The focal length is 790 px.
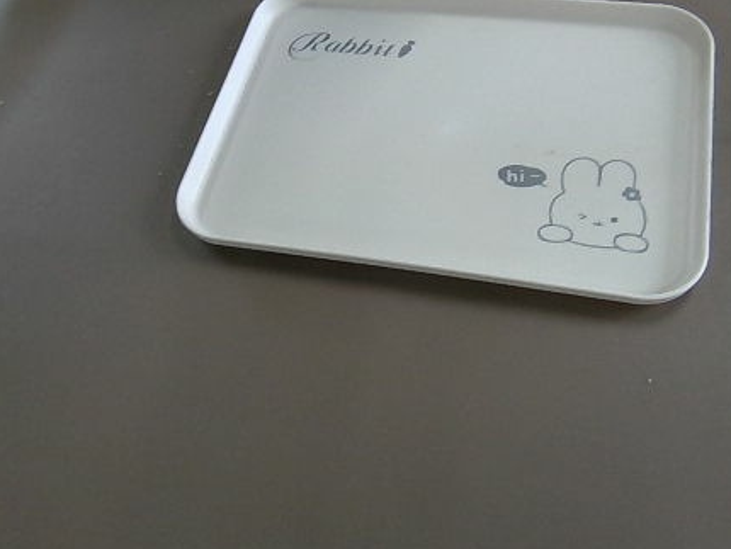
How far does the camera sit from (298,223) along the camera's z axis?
473 mm

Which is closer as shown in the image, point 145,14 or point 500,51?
point 500,51

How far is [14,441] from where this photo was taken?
1.408 ft

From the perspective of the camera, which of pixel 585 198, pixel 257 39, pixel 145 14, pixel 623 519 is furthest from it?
pixel 145 14

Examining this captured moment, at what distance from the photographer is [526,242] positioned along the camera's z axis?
0.445 meters

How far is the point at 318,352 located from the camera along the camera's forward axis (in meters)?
0.430

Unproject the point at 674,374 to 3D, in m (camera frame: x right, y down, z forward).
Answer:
(0.156, 0.051, 0.396)

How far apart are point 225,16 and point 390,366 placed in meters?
0.310

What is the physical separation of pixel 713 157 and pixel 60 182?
40.9cm

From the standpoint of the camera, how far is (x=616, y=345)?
1.336 ft

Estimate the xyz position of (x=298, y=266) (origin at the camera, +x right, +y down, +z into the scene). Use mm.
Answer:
(-39, -5, 460)

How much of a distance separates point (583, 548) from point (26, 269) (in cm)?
35.8

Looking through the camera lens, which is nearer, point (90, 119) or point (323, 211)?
point (323, 211)

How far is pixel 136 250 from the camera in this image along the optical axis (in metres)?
0.482

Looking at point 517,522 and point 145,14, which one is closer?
point 517,522

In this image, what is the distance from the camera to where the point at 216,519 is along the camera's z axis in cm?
39.2

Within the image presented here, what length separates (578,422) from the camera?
0.390 meters

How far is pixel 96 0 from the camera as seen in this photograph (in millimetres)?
609

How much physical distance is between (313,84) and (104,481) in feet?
0.928

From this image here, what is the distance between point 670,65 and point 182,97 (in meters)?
0.323

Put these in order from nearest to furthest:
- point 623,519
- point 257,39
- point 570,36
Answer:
1. point 623,519
2. point 570,36
3. point 257,39

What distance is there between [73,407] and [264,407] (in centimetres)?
10.8

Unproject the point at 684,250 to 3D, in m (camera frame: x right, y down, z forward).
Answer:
(0.173, -0.013, 0.424)
